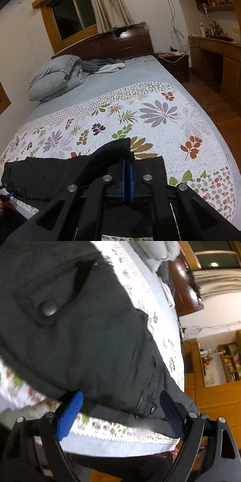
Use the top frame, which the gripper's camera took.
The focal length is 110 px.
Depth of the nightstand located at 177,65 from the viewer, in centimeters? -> approx. 145.9cm
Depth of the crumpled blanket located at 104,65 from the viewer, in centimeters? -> approx. 137.4cm
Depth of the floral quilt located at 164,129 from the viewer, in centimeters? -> approx. 36.8cm
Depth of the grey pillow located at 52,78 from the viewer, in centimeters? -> approx. 110.4cm
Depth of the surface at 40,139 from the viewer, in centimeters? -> approx. 65.4cm
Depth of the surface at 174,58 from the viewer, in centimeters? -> approx. 141.3cm
